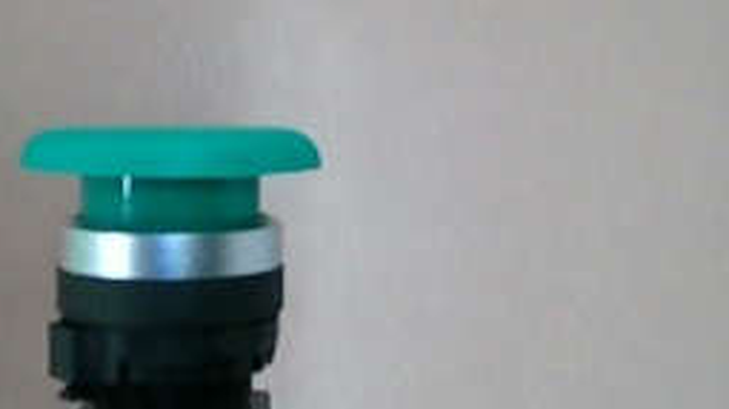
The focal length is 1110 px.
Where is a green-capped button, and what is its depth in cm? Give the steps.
Position in the image: (150, 178)
Edge pixels: (170, 130), (170, 230)
Size in the image = 230 - 130 = 100 px
Actual size ≈ 1.2 cm
Distance from the camera = focal length × actual size / size in the image = 1110 × 1.2 / 100 = 13.3 cm
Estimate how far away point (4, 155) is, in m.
0.355
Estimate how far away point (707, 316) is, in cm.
36.8
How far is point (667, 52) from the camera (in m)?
0.369
